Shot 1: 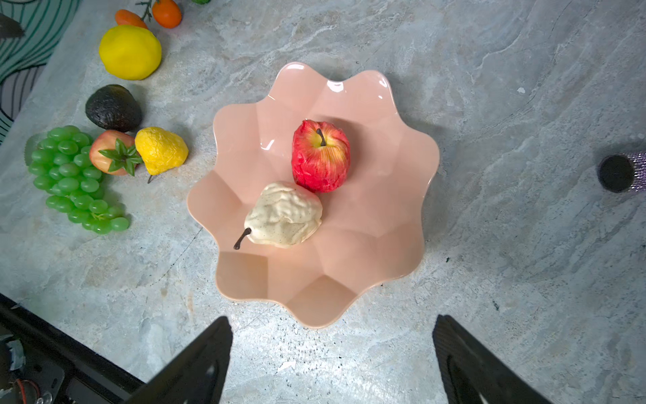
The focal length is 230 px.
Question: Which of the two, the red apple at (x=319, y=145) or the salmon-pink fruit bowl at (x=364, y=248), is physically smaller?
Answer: the red apple

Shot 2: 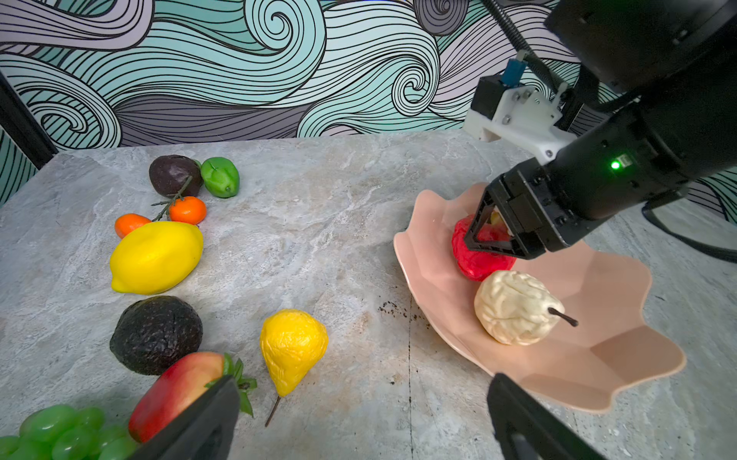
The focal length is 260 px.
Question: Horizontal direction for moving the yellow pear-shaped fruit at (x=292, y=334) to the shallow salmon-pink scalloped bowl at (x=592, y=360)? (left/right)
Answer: right

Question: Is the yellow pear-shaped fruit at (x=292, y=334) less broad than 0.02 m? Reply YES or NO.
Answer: NO

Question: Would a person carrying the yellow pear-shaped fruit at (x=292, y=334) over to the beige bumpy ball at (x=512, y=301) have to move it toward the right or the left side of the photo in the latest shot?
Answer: right

